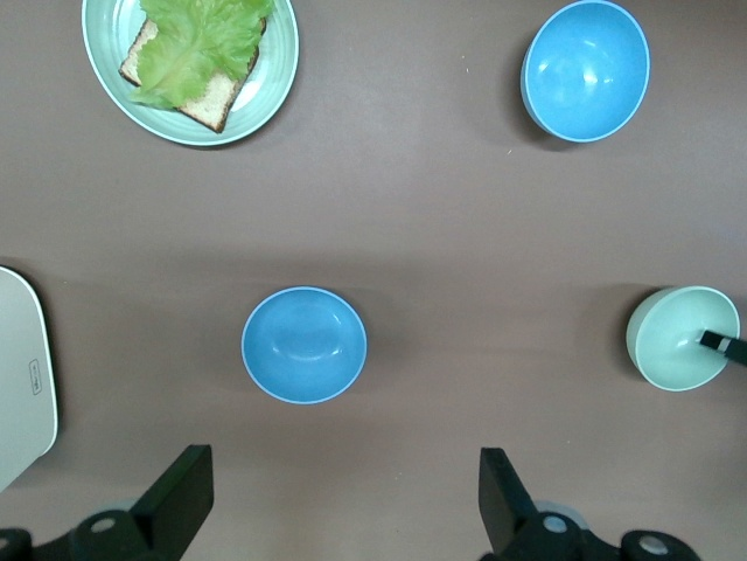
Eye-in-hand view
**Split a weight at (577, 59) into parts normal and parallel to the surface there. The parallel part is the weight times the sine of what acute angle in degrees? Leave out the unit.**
10

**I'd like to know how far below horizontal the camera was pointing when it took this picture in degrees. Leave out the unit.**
76

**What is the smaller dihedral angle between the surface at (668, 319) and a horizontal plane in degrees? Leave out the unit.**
1

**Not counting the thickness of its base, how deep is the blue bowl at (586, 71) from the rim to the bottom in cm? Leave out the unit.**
3.7

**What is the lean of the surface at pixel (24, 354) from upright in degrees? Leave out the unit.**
4

